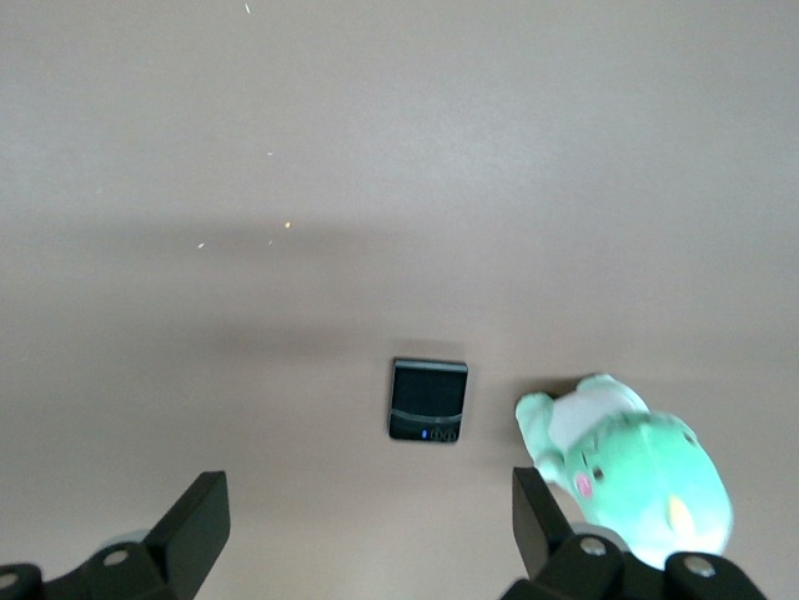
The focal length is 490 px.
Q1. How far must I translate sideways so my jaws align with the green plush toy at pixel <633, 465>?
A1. For the green plush toy at pixel <633, 465>: 16.5 centimeters to the right.

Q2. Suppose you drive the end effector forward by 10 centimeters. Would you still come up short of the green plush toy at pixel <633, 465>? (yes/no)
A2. yes

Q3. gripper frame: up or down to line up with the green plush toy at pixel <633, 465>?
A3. In the gripper frame, the vertical direction toward the green plush toy at pixel <633, 465> is down.

